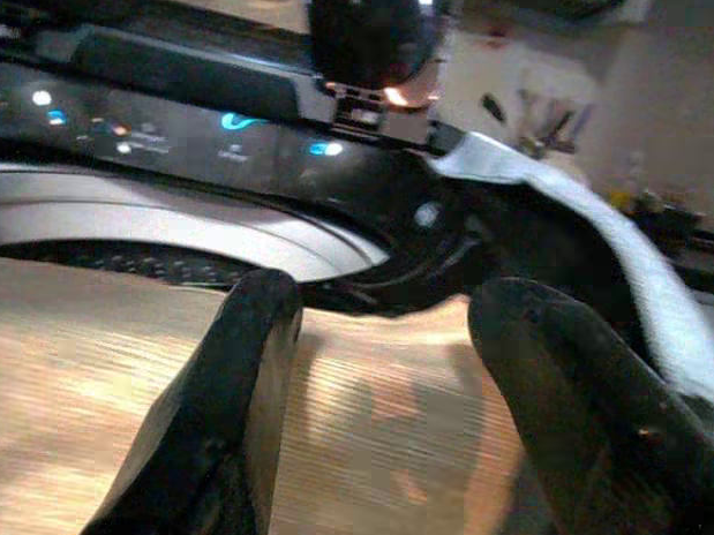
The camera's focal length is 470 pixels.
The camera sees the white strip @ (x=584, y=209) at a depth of 199 millimetres.
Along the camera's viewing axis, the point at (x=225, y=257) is 596 millimetres out.
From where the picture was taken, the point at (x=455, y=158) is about 345 millimetres away.
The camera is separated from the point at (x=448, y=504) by 109 millimetres.
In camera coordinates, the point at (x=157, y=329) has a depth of 118 millimetres.
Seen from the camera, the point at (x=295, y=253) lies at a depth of 563 millimetres.
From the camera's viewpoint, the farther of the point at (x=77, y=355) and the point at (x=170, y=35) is the point at (x=170, y=35).
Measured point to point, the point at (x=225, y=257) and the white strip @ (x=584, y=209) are 477 millimetres apart.
